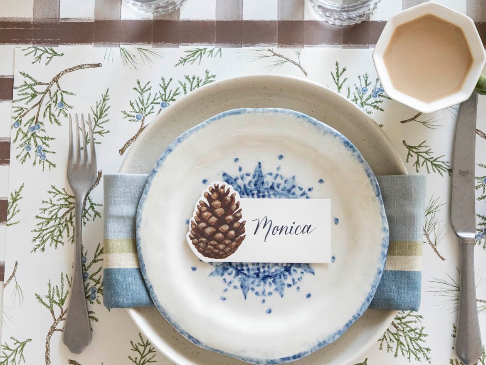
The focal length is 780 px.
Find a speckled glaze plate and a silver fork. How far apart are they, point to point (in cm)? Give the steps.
Speckled glaze plate: pixel (284, 99), depth ≈ 64.6 cm
Silver fork: pixel (80, 191), depth ≈ 66.3 cm
Offset in the image plane ≈ 19.0 cm
Depth offset = 66.3 - 64.6 = 1.7 cm
Straight-line distance = sqrt(offset in the image plane^2 + depth offset^2) = sqrt(19.0^2 + 1.7^2) = 19.1 cm
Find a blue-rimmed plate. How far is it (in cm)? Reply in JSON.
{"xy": [254, 289], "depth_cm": 63.1}
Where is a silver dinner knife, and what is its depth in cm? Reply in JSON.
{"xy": [466, 229], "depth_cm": 65.0}
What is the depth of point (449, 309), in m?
0.655
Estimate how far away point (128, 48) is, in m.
0.679
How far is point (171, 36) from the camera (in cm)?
67.8
